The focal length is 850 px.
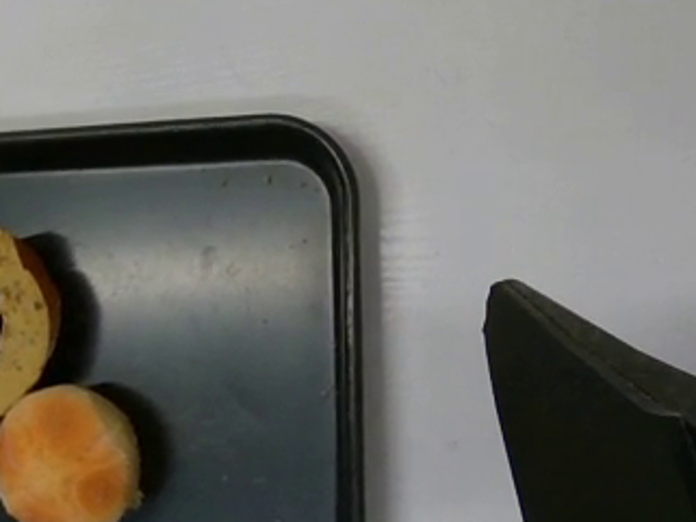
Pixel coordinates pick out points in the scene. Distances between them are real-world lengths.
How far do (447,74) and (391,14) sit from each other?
0.037 metres

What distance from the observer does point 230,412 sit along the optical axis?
0.378 m

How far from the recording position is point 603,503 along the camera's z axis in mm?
100

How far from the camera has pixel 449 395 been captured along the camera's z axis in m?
0.361

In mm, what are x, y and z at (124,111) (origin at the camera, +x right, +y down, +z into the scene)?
(-106, -71, 392)

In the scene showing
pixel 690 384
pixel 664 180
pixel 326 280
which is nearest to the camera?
pixel 690 384

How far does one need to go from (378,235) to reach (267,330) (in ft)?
0.210

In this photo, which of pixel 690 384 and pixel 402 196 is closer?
pixel 690 384

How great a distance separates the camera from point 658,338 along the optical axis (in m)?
0.345

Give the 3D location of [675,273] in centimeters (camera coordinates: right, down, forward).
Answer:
(12.7, 0.4, 34.5)

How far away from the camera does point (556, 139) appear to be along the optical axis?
0.354 m

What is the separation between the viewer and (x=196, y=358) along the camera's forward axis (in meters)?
0.381

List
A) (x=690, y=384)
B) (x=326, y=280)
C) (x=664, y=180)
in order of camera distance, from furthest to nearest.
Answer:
(x=326, y=280)
(x=664, y=180)
(x=690, y=384)

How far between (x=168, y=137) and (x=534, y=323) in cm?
27.4

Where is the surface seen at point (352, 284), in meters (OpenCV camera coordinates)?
(0.001, 0.009, 0.348)

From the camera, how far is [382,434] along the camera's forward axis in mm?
365

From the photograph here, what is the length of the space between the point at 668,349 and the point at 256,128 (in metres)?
0.186

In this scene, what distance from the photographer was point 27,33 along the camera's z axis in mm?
403

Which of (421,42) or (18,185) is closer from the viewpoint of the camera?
(421,42)

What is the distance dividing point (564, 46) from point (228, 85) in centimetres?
14.7

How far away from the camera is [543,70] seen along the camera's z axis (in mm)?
356

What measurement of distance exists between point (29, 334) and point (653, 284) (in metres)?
0.264

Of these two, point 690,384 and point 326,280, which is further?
point 326,280
